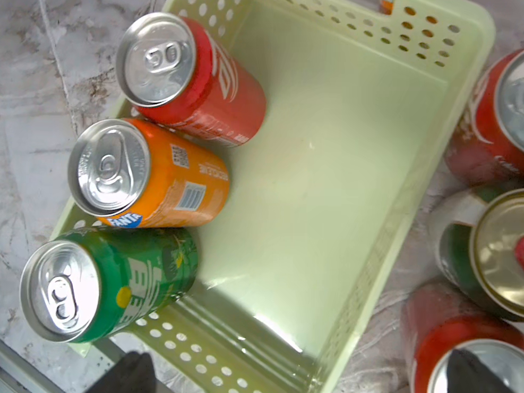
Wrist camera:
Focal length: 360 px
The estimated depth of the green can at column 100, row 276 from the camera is 203 mm.
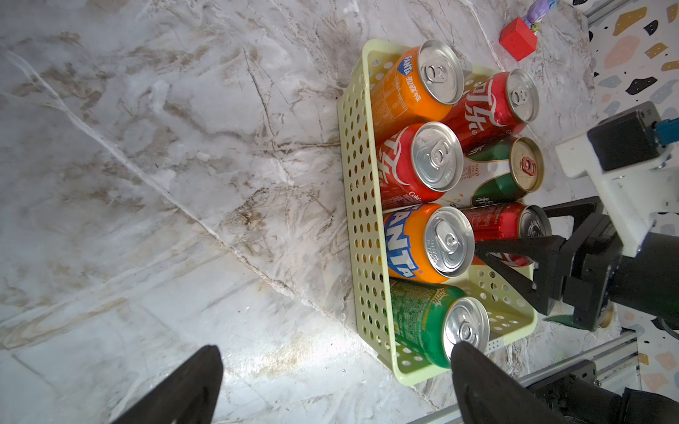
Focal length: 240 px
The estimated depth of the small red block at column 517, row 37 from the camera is 417 mm.
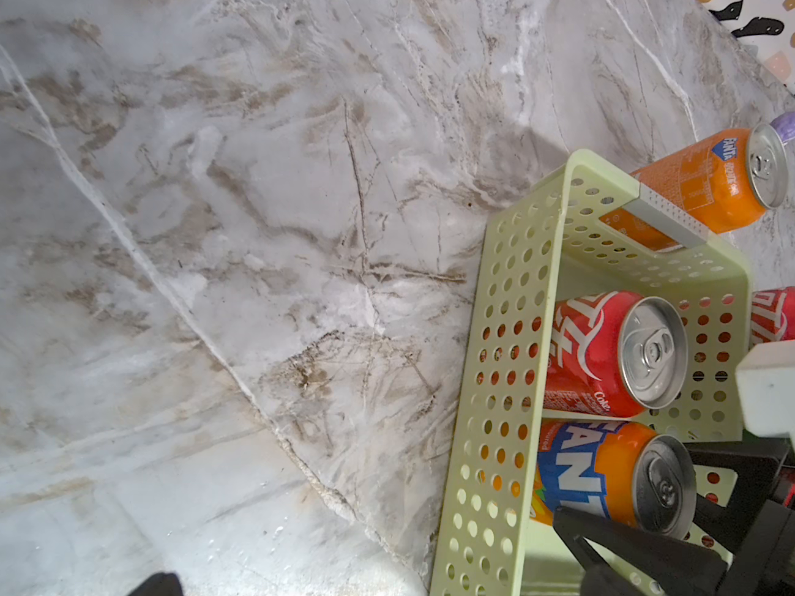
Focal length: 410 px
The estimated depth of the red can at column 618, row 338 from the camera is 204 mm.
